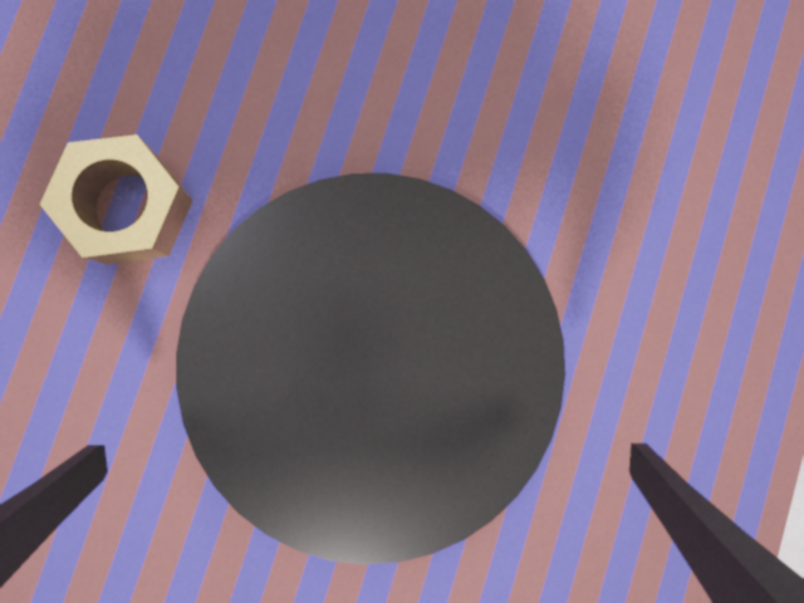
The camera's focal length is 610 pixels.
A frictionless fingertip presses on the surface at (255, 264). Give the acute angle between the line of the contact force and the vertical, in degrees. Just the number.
0

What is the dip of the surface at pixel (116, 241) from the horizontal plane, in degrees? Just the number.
0

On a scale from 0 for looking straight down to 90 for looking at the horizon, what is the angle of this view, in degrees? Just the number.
6

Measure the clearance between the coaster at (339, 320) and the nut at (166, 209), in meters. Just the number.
0.010

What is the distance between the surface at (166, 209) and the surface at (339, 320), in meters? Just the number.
0.046

